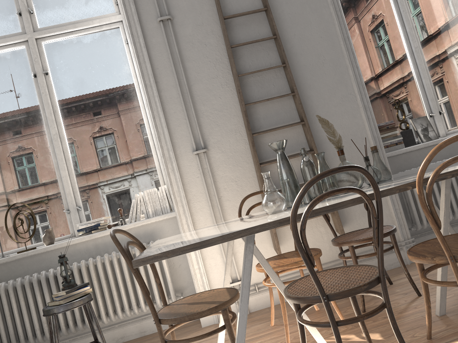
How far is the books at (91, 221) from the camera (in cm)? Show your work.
Edge pixels: (76, 225), (110, 218)
Actual size ≈ 30.4 cm
Size in the image = √((110 − 76)² + (225 − 218)²) = 35 px
Focal length ≈ 400 px
Depth = focal length × actual size / size in the image = 400 × 30.4 / 35 = 347.4 cm
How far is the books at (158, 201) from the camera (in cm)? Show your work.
Edge pixels: (155, 188), (160, 215)
Actual size ≈ 24.4 cm
Size in the image = √((160 − 155)² + (215 − 188)²) = 27 px
Depth = focal length × actual size / size in the image = 400 × 24.4 / 27 = 361.5 cm
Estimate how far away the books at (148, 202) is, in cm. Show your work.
Edge pixels: (145, 190), (151, 217)
Actual size ≈ 24.8 cm
Size in the image = √((151 − 145)² + (217 − 190)²) = 28 px
Depth = focal length × actual size / size in the image = 400 × 24.8 / 28 = 354.3 cm
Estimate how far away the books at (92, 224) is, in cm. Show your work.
Edge pixels: (77, 228), (105, 221)
Actual size ≈ 24.8 cm
Size in the image = √((105 − 77)² + (228 − 221)²) = 29 px
Depth = focal length × actual size / size in the image = 400 × 24.8 / 29 = 342.1 cm
